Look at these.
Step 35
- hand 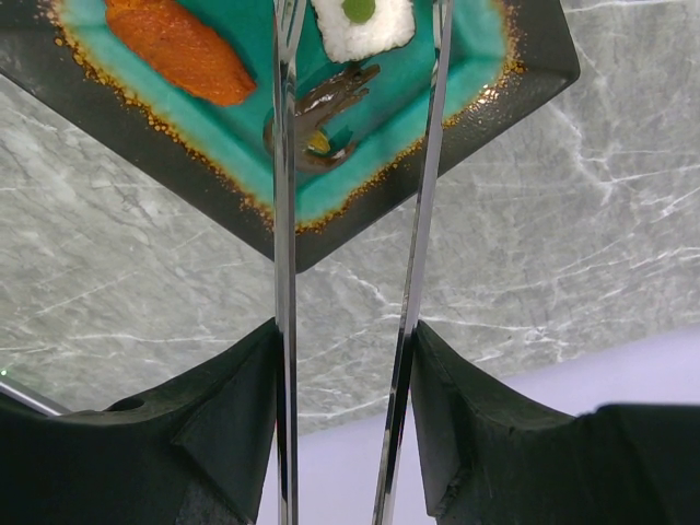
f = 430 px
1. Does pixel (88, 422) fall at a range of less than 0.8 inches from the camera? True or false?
false
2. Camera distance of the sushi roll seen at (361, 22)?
It's 7.1 inches away.
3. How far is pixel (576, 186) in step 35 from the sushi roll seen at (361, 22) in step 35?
Close to 8.1 inches.
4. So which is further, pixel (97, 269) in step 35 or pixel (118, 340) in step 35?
My answer is pixel (118, 340) in step 35.
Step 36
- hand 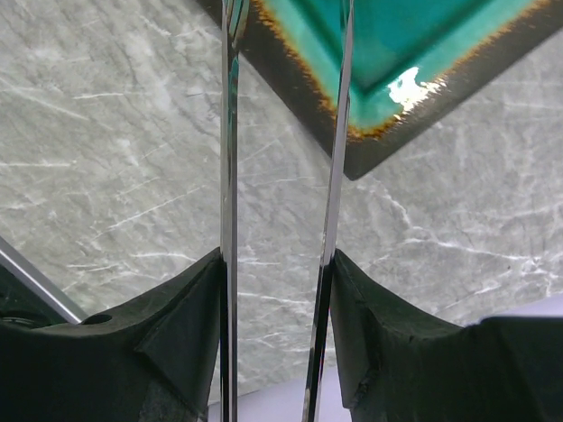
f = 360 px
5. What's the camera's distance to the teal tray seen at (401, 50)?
About 9.0 inches.
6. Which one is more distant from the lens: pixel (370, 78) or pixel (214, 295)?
Pixel (370, 78) is deeper.
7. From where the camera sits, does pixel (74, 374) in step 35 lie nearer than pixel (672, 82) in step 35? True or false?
false
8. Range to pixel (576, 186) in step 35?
It's 12.1 inches away.
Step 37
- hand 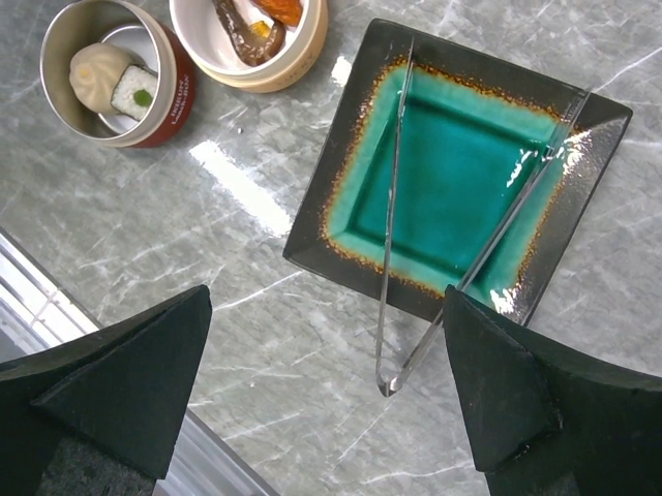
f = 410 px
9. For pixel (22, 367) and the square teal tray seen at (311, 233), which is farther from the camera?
The square teal tray seen at (311, 233) sits farther back.
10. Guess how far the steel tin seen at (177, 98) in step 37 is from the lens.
It's 13.2 inches away.
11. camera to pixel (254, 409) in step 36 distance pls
The camera is 20.0 inches from pixel (254, 409) in step 36.
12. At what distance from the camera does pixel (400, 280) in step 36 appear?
The camera is 14.9 inches from pixel (400, 280) in step 36.
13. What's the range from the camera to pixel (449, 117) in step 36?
The camera is 10.8 inches from pixel (449, 117) in step 36.
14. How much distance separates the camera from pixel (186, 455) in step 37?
Roughly 17.0 inches from the viewpoint.
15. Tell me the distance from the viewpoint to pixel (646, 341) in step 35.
About 20.2 inches.
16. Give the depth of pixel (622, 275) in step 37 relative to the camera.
Maybe 12.9 inches.
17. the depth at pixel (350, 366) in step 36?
That's 3.6 inches.
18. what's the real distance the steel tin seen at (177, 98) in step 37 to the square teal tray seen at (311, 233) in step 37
They're about 6.2 inches apart.
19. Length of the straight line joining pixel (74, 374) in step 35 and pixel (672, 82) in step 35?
Estimated: 19.7 inches.
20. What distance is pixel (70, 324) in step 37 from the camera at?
17.0 inches.
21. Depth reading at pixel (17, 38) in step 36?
I'd say 8.2 inches.
